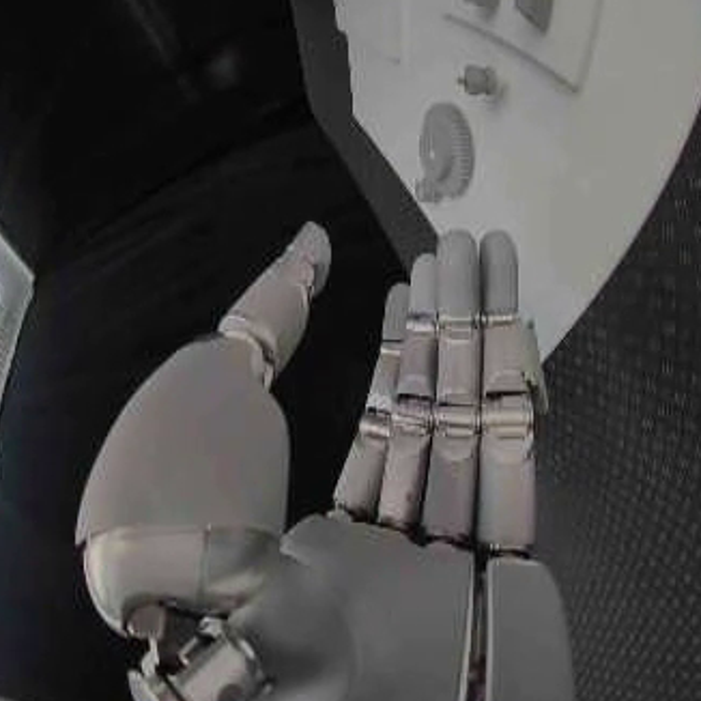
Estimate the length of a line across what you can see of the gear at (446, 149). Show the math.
True size ≈ 6.5 cm
Opposite edges: (442, 200), (450, 103)
Size in pixels = √((450 - 442)² + (200 - 103)²) = 97 px
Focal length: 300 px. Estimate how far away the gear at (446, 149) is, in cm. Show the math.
Depth = focal length · true size / size in pixels = 300 · 6.5 / 97 = 20.1 cm
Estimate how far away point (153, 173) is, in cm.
110.4
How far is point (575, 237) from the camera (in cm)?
12.0
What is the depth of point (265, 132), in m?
1.180
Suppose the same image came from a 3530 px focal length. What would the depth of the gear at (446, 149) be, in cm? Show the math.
Depth = focal length · true size / size in pixels = 3530 · 6.5 / 97 = 236.5 cm
